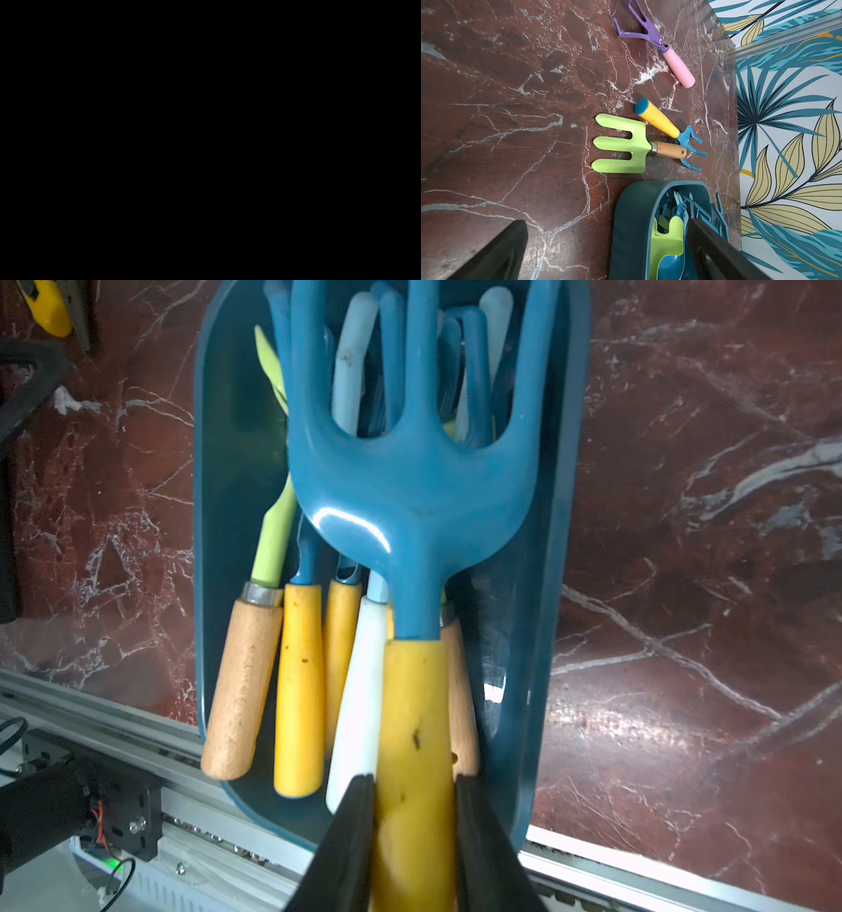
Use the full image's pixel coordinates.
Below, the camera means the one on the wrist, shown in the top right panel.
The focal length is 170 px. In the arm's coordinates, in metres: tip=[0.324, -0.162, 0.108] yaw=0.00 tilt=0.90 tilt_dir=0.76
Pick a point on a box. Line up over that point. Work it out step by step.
Box: pixel (630, 216)
Spot straight below the gripper: (542, 194)
Gap right in the image ~ 0.083 m
Gap up in the image ~ -0.027 m
Image right, in the arm's axes = (cos(yaw), sin(yaw)) = (cos(0.00), sin(0.00)) = (1.000, 0.000)
Image up, in the arm's axes = (-sin(yaw), cos(yaw)) = (0.000, 1.000)
Move = gap right * image right + gap up * image up = 0.083 * (1.000, 0.000) + (-0.027) * (0.000, 1.000) = (0.083, -0.027) m
Goal = tip + move = (0.324, -0.162) + (0.083, -0.027) = (0.407, -0.189) m
Length of the move = sqrt(0.083**2 + (-0.027)**2) = 0.087 m
Lined up before moving (within 0.02 m)? 0.087 >= 0.02, so no
